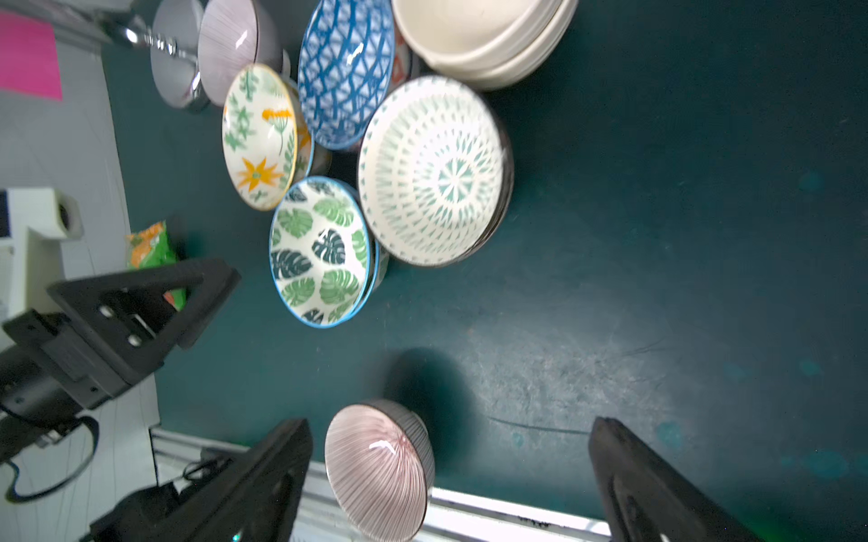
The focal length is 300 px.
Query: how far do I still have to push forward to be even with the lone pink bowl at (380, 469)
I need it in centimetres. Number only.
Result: 11.7
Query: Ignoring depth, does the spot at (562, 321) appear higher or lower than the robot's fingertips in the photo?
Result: higher
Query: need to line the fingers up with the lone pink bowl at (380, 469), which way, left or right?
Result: left
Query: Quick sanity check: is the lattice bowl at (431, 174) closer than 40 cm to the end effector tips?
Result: yes
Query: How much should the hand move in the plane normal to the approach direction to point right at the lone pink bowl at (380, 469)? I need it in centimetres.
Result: left by 5.6; down by 20.5
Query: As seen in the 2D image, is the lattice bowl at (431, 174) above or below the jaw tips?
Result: above
